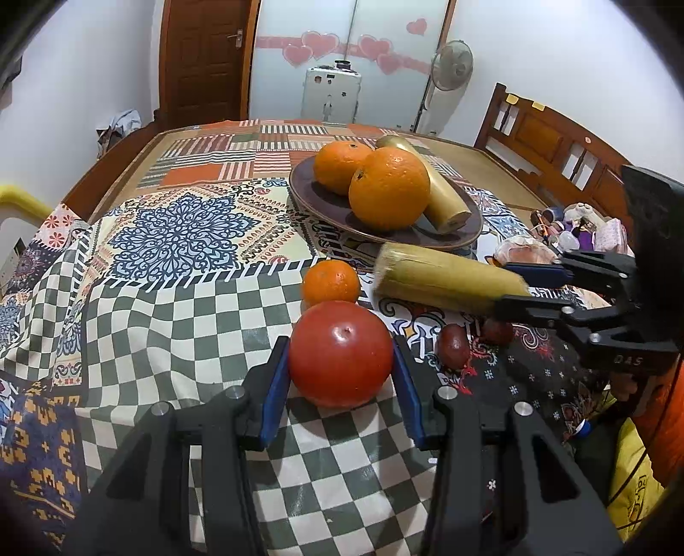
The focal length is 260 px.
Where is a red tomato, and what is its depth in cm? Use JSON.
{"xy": [340, 346], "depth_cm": 9.5}
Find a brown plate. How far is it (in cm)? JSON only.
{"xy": [331, 207], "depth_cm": 22.9}
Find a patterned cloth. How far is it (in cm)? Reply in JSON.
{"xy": [153, 303], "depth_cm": 14.3}
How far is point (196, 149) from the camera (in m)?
0.769
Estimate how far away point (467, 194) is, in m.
0.269
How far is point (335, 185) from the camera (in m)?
0.230
